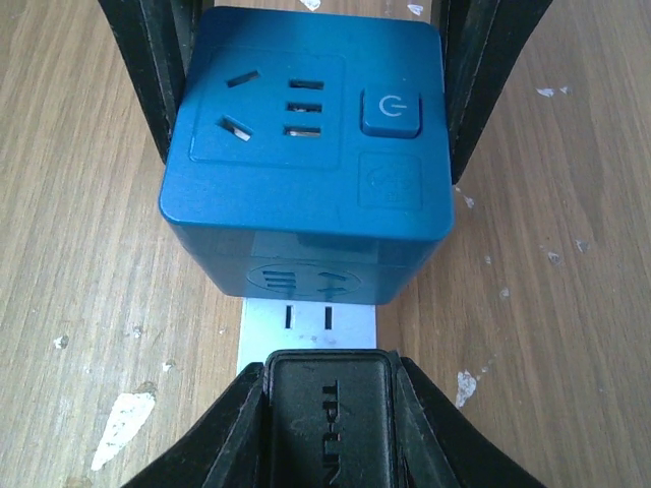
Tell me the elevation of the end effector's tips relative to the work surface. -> approx. 5.5 cm
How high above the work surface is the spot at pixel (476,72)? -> approx. 9.6 cm
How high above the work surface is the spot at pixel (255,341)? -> approx. 3.1 cm
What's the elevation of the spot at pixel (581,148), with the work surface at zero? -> approx. 0.0 cm
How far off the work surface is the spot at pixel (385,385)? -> approx. 7.6 cm
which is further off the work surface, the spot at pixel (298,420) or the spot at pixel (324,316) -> the spot at pixel (298,420)
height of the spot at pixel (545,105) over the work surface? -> approx. 0.0 cm
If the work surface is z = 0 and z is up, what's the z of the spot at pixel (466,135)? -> approx. 8.4 cm
